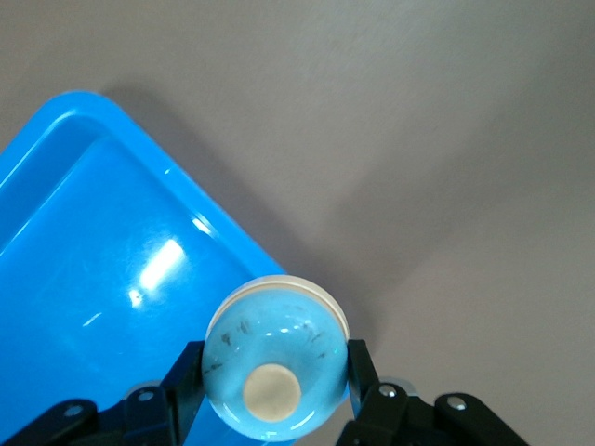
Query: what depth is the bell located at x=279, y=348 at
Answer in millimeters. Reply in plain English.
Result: The depth is 127 mm.
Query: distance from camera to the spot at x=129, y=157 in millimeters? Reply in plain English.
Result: 245 mm, roughly.
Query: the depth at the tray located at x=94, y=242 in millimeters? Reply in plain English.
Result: 254 mm.
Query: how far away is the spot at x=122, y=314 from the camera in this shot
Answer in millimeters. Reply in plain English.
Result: The spot at x=122, y=314 sits about 261 mm away.
